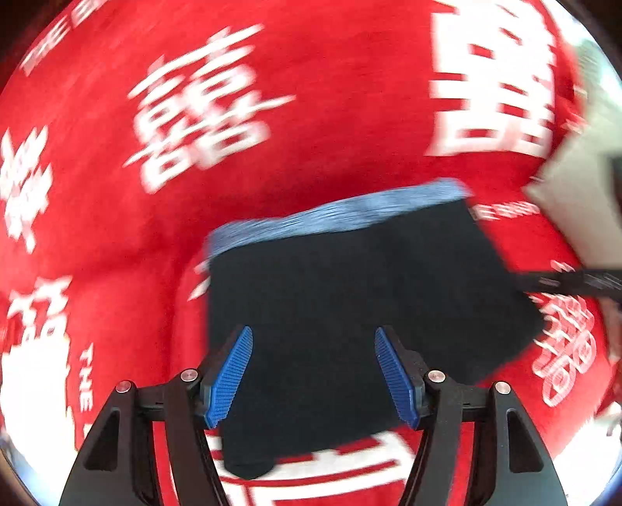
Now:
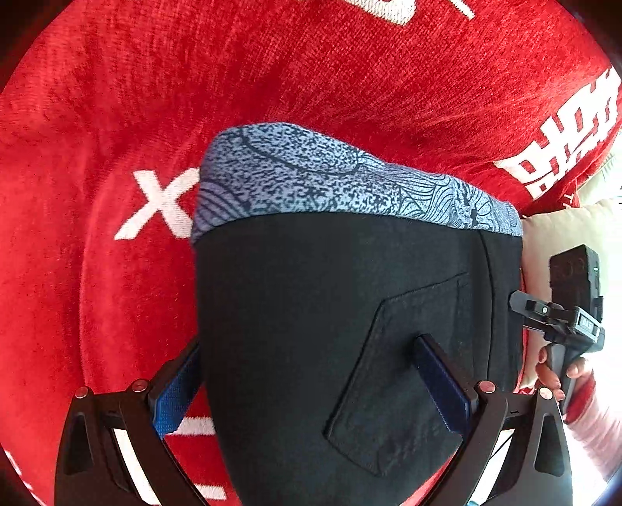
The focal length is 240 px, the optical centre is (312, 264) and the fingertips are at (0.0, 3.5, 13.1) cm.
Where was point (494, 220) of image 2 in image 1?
[400, 203]
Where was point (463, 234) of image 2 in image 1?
[360, 232]
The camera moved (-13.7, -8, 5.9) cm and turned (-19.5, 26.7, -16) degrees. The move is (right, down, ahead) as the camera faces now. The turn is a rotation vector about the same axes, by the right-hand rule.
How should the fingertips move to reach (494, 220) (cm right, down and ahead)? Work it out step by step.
Same point in image 1: (400, 203)
Lens distortion: too large to triangulate
Estimated depth ~ 14.8 cm
Right of the camera ~ 14.5 cm
Down from the camera ~ -3.5 cm
Offset = (right, down, depth) - fingertips = (14.5, -3.5, 14.8) - (0.0, 3.5, 13.1) = (14.5, -7.0, 1.7) cm
Between the fingers? no
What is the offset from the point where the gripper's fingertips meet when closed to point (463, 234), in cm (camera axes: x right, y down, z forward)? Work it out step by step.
Same point in image 1: (360, 232)
Lens distortion: too large to triangulate
Estimated depth ~ 13.2 cm
Right of the camera ~ 9.8 cm
Down from the camera ~ -1.9 cm
Offset = (right, down, depth) - fingertips = (9.8, -1.9, 13.2) - (0.0, 3.5, 13.1) = (9.8, -5.4, 0.1) cm
Between the fingers? no
